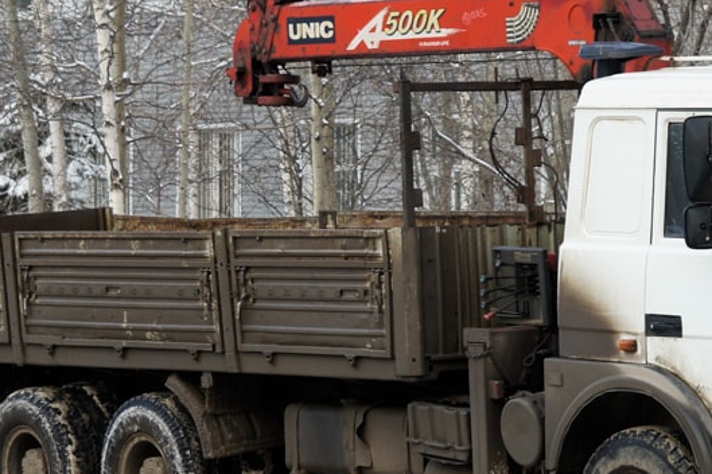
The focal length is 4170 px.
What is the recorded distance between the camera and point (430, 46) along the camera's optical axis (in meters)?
22.6

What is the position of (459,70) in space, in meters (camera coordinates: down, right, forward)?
(-1.52, 0.95, 38.15)

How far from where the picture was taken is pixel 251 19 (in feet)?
82.1

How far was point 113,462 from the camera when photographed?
24.3 meters

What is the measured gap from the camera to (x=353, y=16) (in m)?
23.6

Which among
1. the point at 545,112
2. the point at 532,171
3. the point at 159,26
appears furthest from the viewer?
the point at 159,26

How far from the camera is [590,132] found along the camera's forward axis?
20.0 meters

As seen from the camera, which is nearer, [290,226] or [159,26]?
[290,226]

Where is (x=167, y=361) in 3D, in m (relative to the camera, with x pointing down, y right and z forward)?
(0.70, -1.05, 23.38)

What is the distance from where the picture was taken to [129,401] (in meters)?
24.3

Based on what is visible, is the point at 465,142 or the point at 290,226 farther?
the point at 465,142

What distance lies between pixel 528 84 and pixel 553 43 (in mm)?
1346

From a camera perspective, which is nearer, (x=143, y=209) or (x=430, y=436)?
(x=430, y=436)

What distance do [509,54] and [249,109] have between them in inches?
1006

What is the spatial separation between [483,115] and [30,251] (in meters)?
11.3

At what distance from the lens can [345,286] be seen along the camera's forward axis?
69.9 ft

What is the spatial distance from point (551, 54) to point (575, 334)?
9.07 feet

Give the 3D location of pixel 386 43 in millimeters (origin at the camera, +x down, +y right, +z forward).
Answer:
(-1069, 171, 23066)

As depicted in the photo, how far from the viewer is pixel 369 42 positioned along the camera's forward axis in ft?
76.6

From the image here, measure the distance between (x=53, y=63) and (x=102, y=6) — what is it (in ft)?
26.1

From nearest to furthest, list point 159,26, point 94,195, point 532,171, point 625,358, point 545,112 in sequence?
1. point 625,358
2. point 532,171
3. point 545,112
4. point 159,26
5. point 94,195

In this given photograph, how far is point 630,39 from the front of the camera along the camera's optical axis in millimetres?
21423

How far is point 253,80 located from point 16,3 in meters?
25.8
